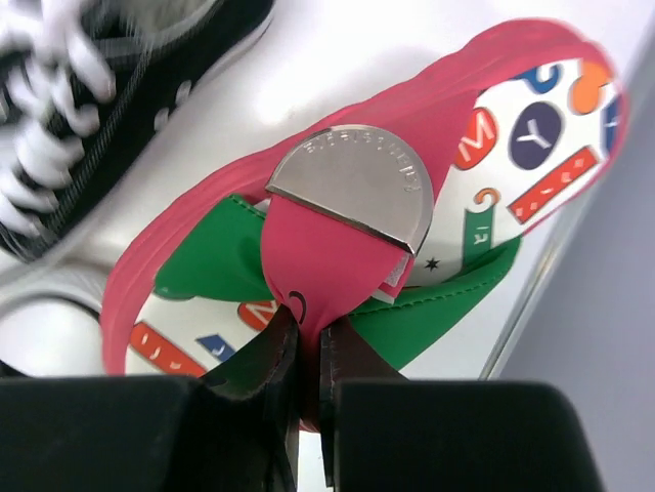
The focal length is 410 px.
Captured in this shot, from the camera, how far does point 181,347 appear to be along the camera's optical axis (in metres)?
0.138

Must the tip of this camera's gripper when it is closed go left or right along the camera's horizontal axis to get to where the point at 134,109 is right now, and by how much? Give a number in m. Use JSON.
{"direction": "left", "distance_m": 0.085}

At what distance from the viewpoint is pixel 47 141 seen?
0.174 metres

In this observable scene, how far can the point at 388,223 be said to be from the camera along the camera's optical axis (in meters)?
0.107

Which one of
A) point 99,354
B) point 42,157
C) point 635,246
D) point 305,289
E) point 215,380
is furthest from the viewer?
point 635,246

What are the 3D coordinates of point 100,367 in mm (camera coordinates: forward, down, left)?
(227, 67, 130)

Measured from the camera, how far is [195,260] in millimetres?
124

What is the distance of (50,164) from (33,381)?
184mm

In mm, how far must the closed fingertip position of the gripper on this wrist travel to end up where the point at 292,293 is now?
38

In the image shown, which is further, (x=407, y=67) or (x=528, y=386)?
(x=407, y=67)

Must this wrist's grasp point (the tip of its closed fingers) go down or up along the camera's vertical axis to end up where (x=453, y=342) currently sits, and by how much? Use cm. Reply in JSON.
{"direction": "down", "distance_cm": 5.8}

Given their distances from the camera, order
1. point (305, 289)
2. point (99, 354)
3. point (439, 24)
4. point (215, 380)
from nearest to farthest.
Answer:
point (215, 380) < point (305, 289) < point (99, 354) < point (439, 24)

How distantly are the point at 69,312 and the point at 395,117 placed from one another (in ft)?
0.651

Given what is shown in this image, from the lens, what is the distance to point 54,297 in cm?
21.3

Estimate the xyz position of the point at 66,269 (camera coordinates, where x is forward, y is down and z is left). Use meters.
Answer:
(0.228, 0.011, 0.150)

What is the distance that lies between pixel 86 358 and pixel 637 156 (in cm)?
43.1

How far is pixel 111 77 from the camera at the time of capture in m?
0.167

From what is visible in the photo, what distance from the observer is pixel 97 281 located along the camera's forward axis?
23.1cm

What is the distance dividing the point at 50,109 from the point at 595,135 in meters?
0.207

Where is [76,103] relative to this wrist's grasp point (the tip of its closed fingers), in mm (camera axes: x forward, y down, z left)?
(18, -80, 101)

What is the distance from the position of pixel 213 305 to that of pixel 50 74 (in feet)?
0.390

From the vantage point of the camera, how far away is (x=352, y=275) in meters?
0.109

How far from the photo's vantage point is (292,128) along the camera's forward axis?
25.9cm

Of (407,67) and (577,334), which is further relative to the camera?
(577,334)

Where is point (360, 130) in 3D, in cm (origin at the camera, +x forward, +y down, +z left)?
(11.2, -3.3, -0.9)

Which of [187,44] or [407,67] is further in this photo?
[407,67]

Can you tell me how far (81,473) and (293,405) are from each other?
60mm
